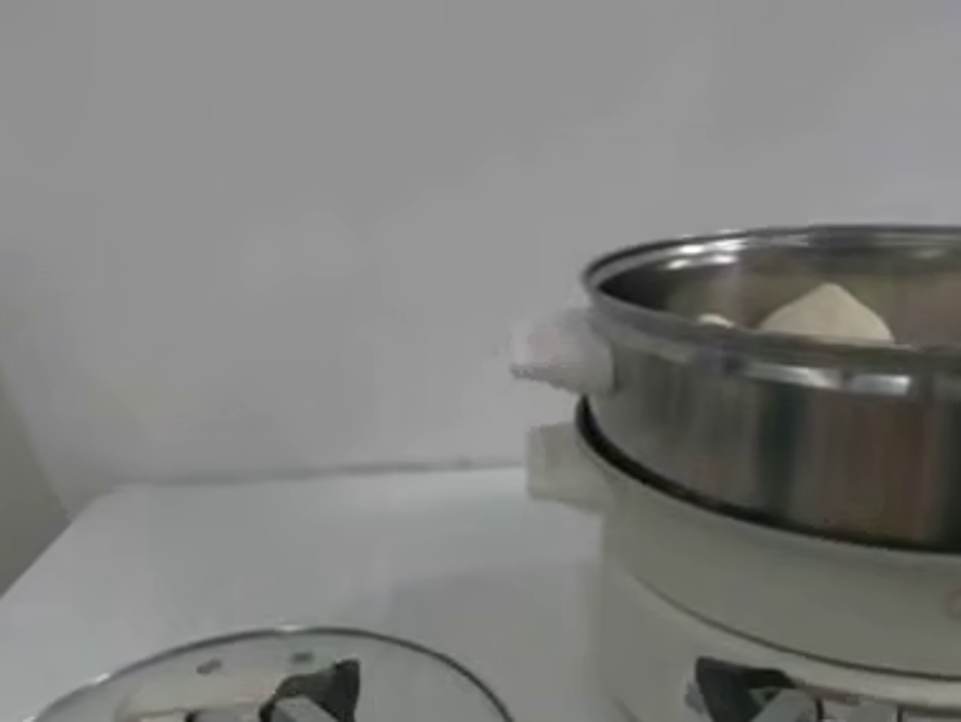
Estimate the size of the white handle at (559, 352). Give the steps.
True span: about 4.5 cm
Opposite edges: (513, 352), (610, 352)
Span in pixels = 610 - 513 = 97 px
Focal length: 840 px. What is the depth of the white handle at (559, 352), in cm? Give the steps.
Distance = focal length * true span / span in pixels = 840 * 4.5 / 97 = 39.0 cm
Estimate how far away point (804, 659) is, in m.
0.334
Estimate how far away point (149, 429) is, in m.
0.728
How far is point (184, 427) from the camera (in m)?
0.729
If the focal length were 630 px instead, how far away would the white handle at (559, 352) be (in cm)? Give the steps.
Distance = focal length * true span / span in pixels = 630 * 4.5 / 97 = 29.2 cm
